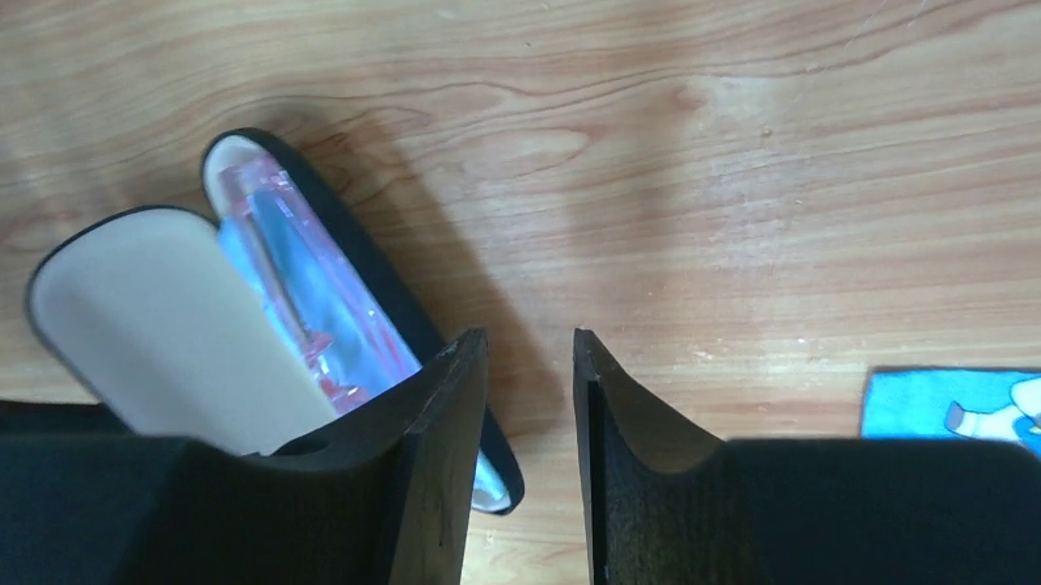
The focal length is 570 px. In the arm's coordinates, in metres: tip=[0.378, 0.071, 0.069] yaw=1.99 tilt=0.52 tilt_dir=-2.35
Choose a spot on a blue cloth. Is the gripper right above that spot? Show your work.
Blue cloth: pixel (924, 402)
Going straight down, the gripper lands at: (563, 271)
Offset right in the image: about 0.122 m
Offset up in the image: about -0.038 m
Image right, in the arm's axes = (cos(yaw), sin(yaw)) = (cos(1.99), sin(1.99)) = (-0.407, 0.913)
Image up, in the arm's axes = (-sin(yaw), cos(yaw)) = (-0.913, -0.407)
Move = offset right * image right + offset up * image up = 0.122 * (-0.407, 0.913) + (-0.038) * (-0.913, -0.407) = (-0.015, 0.127) m
Goal = tip + move = (0.378, 0.071) + (-0.015, 0.127) = (0.363, 0.198) m
Distance to move = sqrt((-0.015)^2 + 0.127^2) = 0.128 m
Lined up (within 0.02 m)? 0.128 >= 0.02, so no
